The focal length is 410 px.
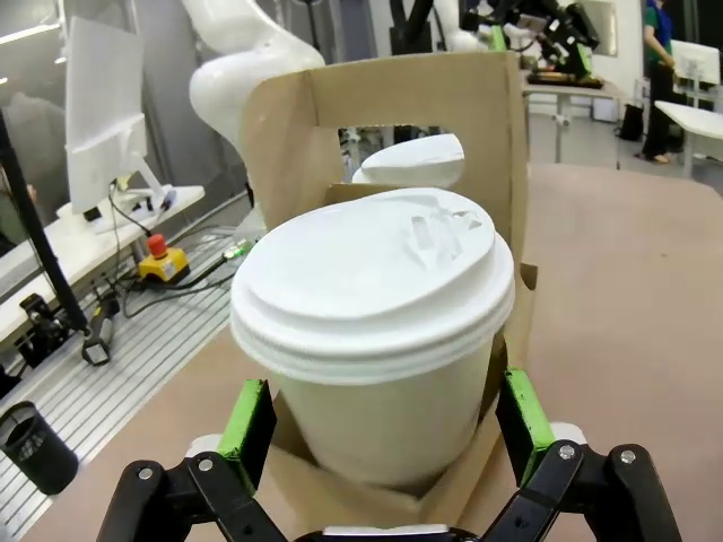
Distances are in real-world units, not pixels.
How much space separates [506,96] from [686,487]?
24.7 cm

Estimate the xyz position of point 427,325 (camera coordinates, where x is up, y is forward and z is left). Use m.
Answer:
(-0.010, 0.093, -0.015)

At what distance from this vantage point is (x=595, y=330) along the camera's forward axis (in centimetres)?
31.1

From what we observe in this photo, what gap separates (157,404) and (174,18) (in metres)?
3.378

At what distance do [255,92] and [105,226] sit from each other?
36.74 inches

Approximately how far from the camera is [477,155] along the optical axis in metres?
0.135

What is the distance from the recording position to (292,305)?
0.322 ft

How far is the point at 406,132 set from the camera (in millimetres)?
2084

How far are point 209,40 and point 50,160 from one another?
2.311 meters

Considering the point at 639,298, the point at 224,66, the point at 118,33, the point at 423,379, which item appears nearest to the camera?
the point at 423,379

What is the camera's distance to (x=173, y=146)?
112.54 inches

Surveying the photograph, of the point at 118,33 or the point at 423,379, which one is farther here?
the point at 118,33

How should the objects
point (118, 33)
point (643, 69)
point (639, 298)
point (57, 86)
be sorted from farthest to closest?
point (643, 69)
point (57, 86)
point (118, 33)
point (639, 298)

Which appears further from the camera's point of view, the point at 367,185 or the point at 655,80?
the point at 655,80

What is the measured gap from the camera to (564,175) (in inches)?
24.81

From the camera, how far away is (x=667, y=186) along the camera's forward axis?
550 mm

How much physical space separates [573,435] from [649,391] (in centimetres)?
21.4

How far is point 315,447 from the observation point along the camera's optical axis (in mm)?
139

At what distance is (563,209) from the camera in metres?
0.519

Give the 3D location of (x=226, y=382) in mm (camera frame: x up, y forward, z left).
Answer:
(-85, 329, 115)

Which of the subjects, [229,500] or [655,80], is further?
[655,80]

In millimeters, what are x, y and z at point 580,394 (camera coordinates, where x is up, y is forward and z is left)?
(-81, 259, -156)

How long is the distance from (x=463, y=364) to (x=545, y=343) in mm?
238
